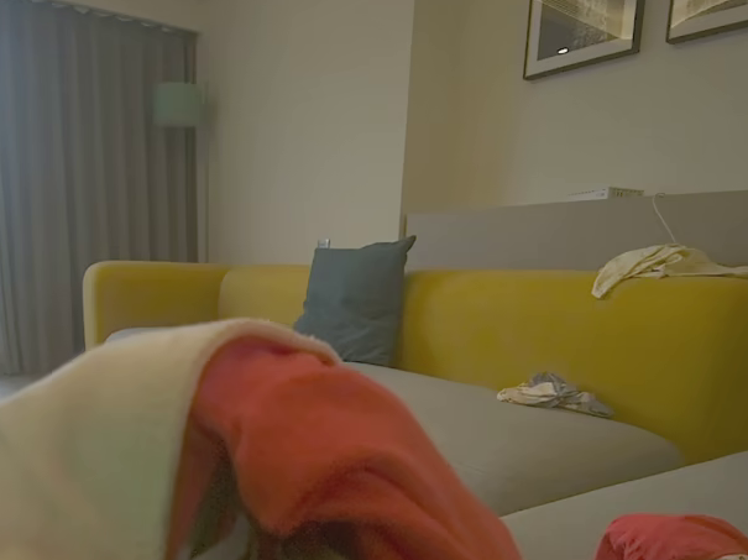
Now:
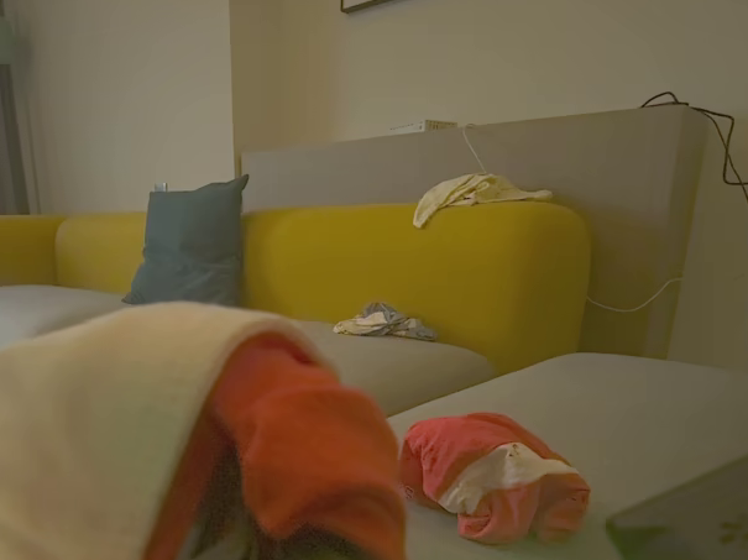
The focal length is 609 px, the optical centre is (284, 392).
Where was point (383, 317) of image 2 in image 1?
[553, 388]
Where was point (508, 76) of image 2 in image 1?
[703, 144]
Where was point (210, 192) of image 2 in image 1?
[375, 251]
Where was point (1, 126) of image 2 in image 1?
[182, 181]
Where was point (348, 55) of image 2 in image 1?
[524, 120]
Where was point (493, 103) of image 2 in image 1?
[685, 171]
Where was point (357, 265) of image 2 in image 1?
[524, 332]
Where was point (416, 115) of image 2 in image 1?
[594, 182]
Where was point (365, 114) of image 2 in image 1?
[538, 179]
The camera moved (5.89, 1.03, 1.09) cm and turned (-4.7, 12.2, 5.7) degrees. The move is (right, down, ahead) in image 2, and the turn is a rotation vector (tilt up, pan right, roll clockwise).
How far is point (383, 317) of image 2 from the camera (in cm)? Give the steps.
Match in image 1: (553, 388)
Lens distortion: small
With the camera's turn undone = (553, 388) rotated by (4.7, -12.2, -5.7) degrees = (407, 321)
Shift in x = 407 - 383 = 24 px
Pixels from centre = 407 - 284 = 123 px
Depth = (focal length × move right - pixels from centre × move ahead) / shift = (609 × 5.89 - 123 × 1.09) / 24 = (3587.01 - 134.07) / 24 = 3452.94 / 24 = 143.9 cm
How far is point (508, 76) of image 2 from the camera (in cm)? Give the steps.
Match in image 1: (703, 144)
Lens distortion: too large to triangulate
Depth ≈ 184.0 cm
